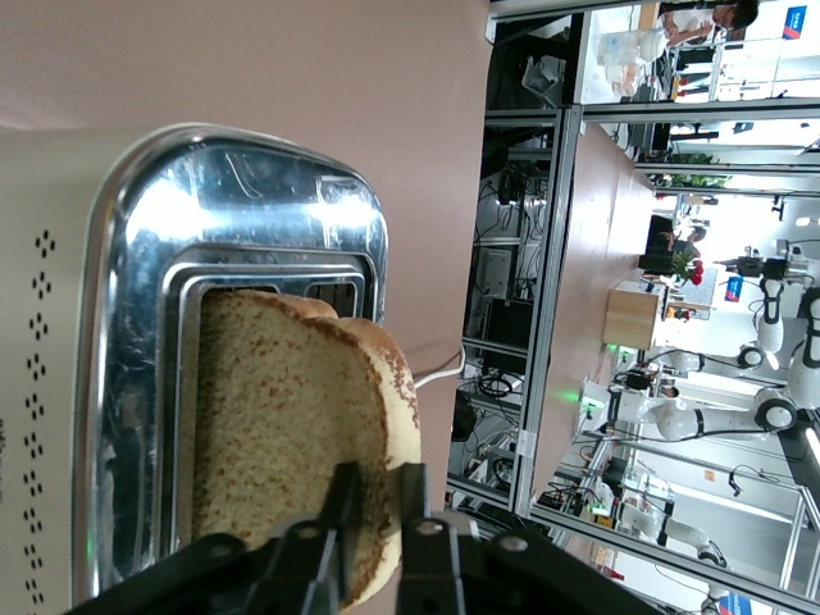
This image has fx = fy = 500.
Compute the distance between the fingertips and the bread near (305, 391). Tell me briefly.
1.6 inches, roughly.
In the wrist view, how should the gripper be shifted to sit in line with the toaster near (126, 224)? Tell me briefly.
Move 2.8 inches left and 3.4 inches up.
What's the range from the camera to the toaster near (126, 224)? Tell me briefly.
That's 5.5 inches.
